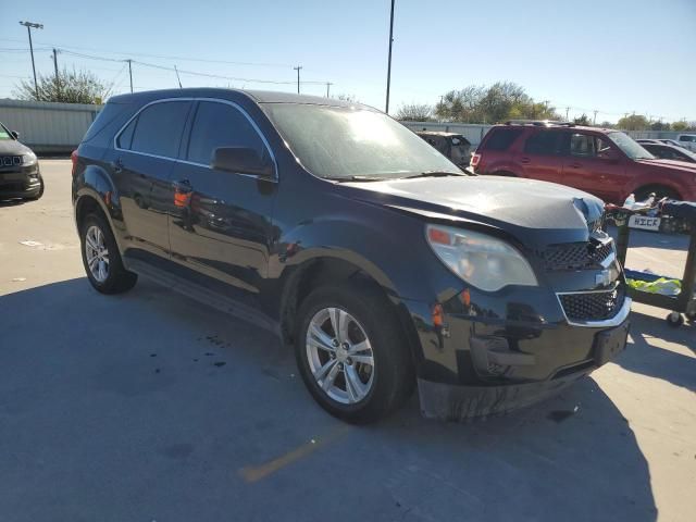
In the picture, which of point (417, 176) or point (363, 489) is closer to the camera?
point (363, 489)

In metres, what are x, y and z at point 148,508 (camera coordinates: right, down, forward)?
(-0.88, 1.09, 2.35)

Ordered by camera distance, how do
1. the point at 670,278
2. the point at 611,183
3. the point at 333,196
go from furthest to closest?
the point at 611,183
the point at 670,278
the point at 333,196

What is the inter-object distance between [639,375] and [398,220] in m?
2.34

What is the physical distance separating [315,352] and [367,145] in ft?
4.96

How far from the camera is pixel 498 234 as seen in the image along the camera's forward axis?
8.43 ft

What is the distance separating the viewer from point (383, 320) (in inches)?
109

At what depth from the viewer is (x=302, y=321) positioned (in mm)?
3189

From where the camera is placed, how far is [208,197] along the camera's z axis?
3719 mm

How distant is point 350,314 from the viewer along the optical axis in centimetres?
289

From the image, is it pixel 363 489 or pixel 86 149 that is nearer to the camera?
pixel 363 489

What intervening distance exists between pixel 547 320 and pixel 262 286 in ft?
5.72

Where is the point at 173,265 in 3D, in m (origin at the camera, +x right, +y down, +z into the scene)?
(-1.38, 0.04, 4.23)

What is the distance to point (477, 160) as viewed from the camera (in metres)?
11.4

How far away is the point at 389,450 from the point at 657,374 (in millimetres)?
2232

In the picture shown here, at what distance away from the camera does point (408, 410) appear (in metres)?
3.24

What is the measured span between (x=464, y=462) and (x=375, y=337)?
2.59ft

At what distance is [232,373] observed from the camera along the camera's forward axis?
3.68m

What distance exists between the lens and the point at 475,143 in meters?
38.8

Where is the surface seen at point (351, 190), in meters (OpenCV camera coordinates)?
(0.02, -0.39, 2.99)

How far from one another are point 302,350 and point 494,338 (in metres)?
1.22

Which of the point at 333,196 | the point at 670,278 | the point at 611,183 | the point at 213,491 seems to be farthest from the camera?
the point at 611,183
